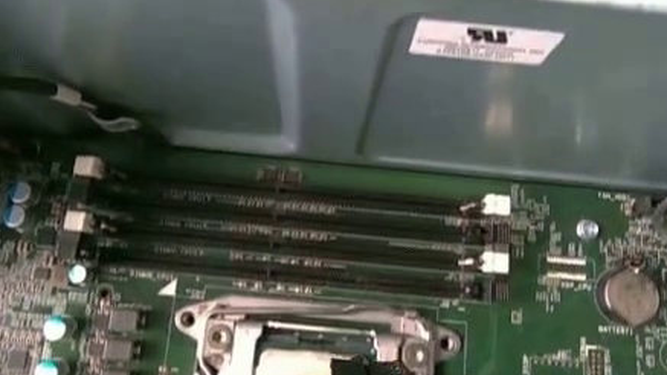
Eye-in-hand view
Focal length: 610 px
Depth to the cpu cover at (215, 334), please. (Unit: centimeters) Close to 21 centimeters.
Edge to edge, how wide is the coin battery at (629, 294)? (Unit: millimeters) About 22 millimeters, judging by the image.
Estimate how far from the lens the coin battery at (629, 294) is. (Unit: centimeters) 22 centimeters, roughly.
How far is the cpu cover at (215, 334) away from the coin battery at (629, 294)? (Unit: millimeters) Approximately 150 millimeters.
